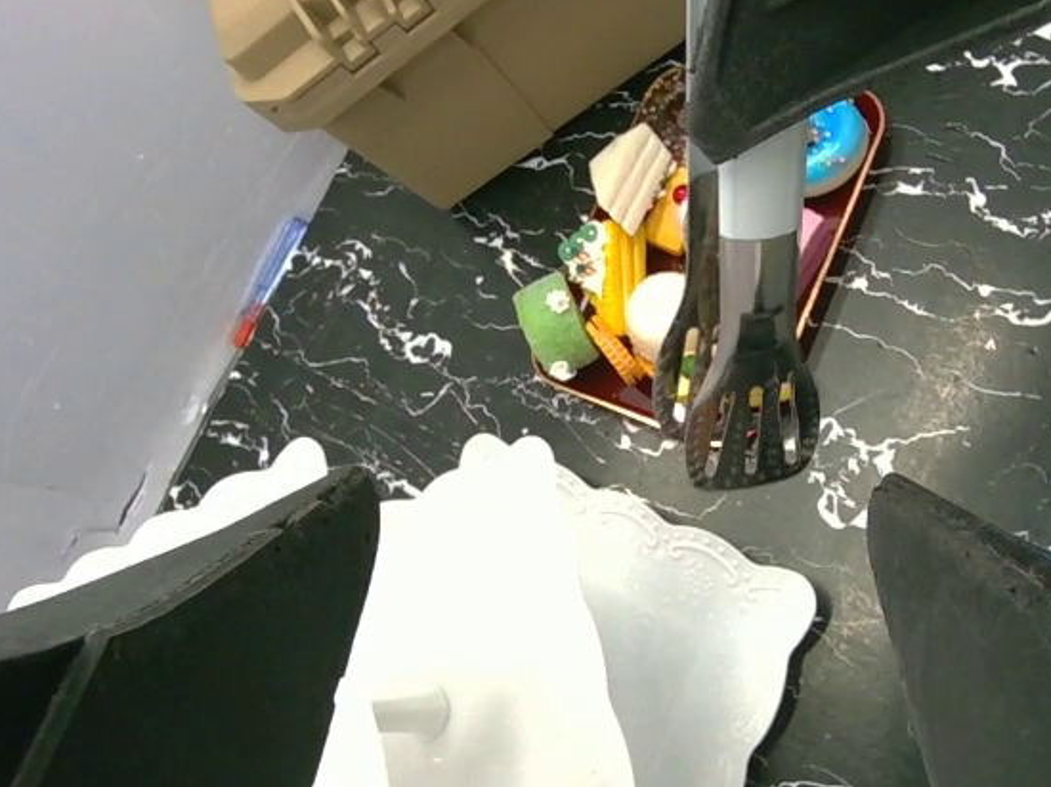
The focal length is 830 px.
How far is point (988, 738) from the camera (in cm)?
9.8
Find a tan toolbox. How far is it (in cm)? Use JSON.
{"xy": [425, 33], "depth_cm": 46.0}
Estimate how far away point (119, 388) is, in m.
0.643
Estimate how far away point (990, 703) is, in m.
0.098
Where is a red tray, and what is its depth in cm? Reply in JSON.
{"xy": [599, 386], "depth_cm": 52.4}
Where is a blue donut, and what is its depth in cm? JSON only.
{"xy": [836, 151], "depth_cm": 48.6}
